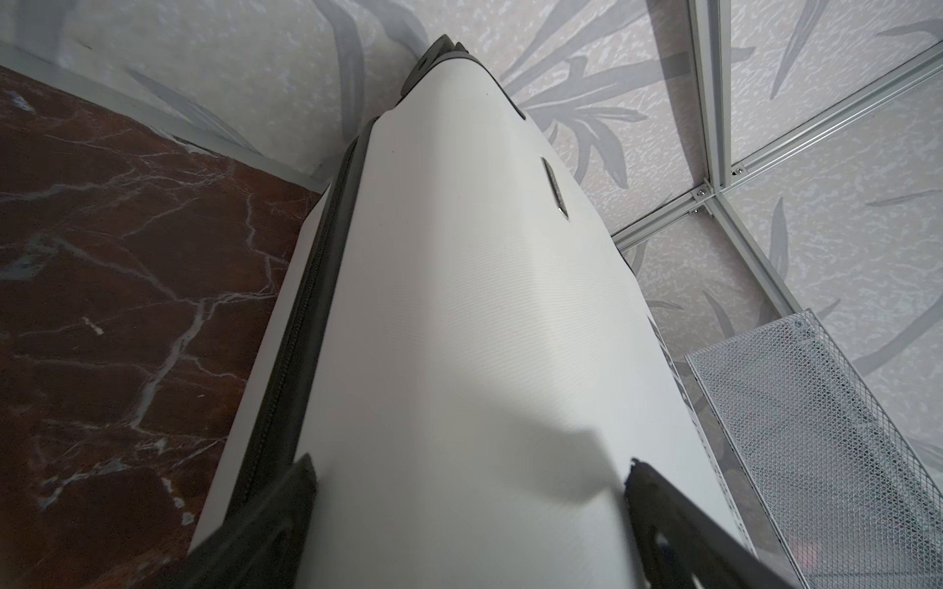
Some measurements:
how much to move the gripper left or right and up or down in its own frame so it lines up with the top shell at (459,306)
left 0.2 cm / up 3.9 cm
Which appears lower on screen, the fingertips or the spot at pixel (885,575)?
the spot at pixel (885,575)
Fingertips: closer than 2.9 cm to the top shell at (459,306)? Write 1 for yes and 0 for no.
0
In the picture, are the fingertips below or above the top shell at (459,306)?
below
